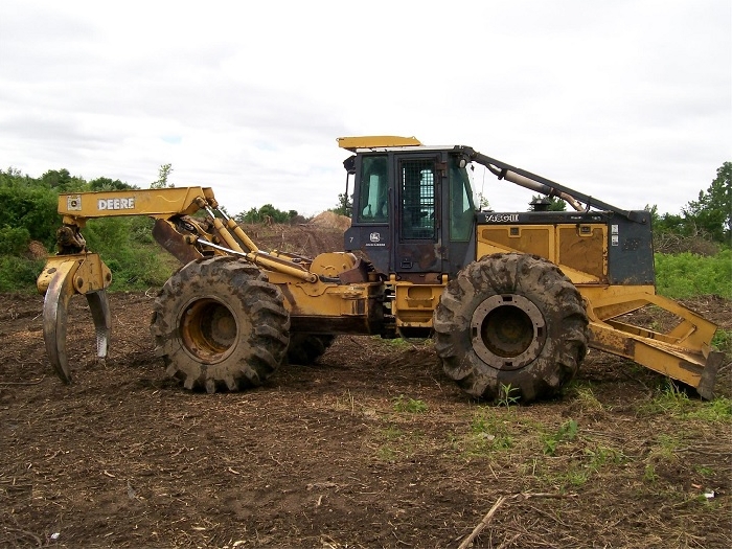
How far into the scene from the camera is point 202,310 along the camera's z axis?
8.14 meters

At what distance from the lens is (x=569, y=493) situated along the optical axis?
14.9 ft

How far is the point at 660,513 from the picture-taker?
4266 mm

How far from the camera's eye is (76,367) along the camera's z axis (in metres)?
9.05

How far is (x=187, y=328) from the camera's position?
8070 millimetres

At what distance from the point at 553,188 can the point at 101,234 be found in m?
14.5

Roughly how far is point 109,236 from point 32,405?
1317 cm

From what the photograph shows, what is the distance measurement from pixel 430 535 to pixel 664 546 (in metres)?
1.18

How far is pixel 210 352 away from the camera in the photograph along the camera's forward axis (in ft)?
26.6

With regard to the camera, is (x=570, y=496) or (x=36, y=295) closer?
(x=570, y=496)

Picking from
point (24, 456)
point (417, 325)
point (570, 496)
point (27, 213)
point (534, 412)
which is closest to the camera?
point (570, 496)

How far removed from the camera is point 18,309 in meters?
14.7

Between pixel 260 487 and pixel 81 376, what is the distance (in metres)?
4.45

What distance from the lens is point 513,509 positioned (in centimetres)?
431

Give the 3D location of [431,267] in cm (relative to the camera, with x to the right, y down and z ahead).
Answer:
(70, -8, 823)

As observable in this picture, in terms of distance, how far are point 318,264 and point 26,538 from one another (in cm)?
485

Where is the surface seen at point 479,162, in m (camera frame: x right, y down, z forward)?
(1.22, -1.21, 8.30)

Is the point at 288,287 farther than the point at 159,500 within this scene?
Yes

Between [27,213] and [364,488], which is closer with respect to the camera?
[364,488]

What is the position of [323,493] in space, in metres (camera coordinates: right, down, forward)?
(-0.26, 1.32, 4.66)

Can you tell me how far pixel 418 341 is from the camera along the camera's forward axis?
10242mm

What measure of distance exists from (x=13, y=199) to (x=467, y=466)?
1767 cm

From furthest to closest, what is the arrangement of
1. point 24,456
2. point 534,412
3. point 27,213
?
1. point 27,213
2. point 534,412
3. point 24,456
